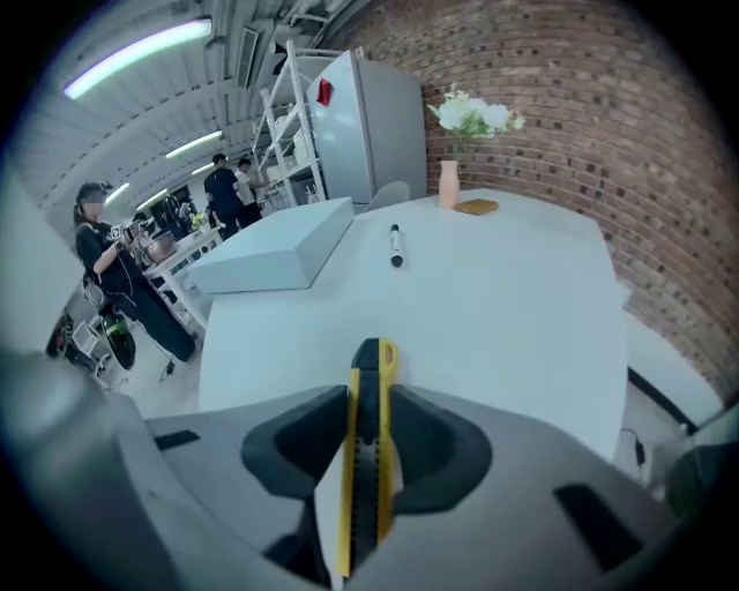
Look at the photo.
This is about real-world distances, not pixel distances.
distance from the spot at (x=413, y=342) to the spot at (x=335, y=151): 122.4 cm
shallower of the spot at (x=460, y=374) and the spot at (x=413, y=342): the spot at (x=460, y=374)
camera depth of the spot at (x=495, y=206): 41.3 cm
distant one of the spot at (x=393, y=201), the spot at (x=517, y=395): the spot at (x=393, y=201)
the spot at (x=335, y=151) camera range: 88.2 cm
distance camera to the spot at (x=492, y=232): 29.6 cm
range the spot at (x=393, y=201) to the spot at (x=460, y=374): 85.8 cm
